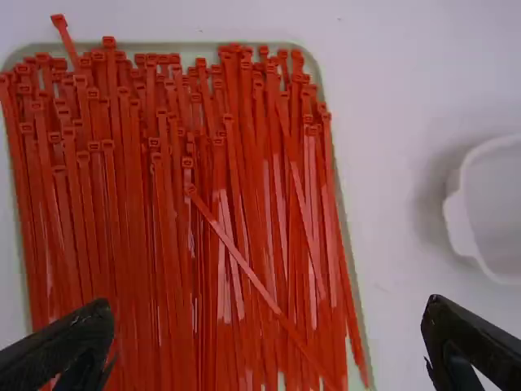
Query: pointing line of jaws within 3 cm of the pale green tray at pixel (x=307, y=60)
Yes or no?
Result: No
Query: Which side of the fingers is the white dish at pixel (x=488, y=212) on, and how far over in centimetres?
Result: 24.9 cm right
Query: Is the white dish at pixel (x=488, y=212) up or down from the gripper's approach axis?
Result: Down
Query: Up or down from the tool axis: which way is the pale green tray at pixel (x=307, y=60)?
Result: Up
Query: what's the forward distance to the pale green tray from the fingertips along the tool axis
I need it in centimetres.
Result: Around 26.7 cm
